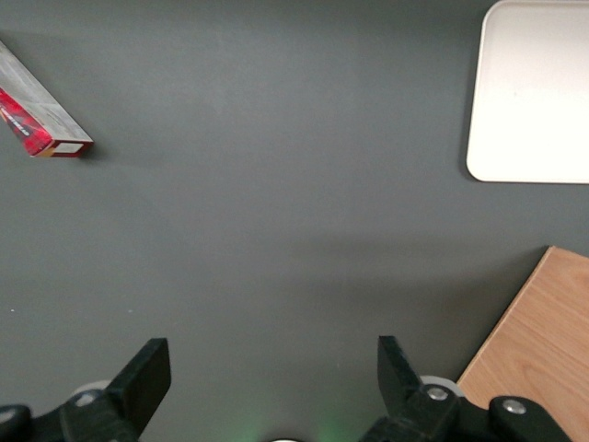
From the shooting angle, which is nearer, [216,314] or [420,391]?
[420,391]

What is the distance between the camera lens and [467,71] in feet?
1.792

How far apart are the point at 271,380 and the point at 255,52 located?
0.573 meters

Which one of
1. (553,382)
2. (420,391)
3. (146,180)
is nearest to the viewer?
(420,391)

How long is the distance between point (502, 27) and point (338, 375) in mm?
637

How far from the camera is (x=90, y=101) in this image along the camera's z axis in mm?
559

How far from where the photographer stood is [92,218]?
0.602 m

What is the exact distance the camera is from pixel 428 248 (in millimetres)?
612

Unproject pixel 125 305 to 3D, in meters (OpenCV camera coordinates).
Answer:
(-0.308, 0.143, 0.639)

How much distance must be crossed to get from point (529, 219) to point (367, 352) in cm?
36.4

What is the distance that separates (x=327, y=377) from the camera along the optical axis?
2.203ft

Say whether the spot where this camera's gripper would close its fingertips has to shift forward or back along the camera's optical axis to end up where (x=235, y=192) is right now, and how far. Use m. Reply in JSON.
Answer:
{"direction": "forward", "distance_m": 0.428}

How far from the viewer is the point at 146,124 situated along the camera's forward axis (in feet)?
1.859

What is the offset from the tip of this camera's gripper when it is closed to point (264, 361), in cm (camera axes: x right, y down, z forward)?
(-4.9, 20.0, 50.1)

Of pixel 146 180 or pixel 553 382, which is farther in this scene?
pixel 146 180

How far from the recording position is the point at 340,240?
2.000 ft

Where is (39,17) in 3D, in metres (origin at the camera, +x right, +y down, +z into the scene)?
(-0.384, -0.311, 0.531)

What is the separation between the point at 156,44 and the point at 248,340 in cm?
51.4

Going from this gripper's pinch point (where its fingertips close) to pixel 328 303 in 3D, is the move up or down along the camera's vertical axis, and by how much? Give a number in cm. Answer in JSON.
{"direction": "down", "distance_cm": 8.6}

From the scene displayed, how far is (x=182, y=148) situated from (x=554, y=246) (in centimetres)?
64.8

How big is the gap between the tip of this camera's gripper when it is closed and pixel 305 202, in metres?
0.441

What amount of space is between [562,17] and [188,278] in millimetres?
714

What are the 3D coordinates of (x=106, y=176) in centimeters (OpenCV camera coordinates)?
(-31.5, -8.2, 58.6)

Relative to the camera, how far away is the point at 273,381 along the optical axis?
674 millimetres

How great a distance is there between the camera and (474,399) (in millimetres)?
594

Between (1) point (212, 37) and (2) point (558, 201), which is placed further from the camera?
(2) point (558, 201)

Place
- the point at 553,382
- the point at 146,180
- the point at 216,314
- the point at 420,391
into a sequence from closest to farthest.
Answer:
the point at 420,391 → the point at 553,382 → the point at 146,180 → the point at 216,314
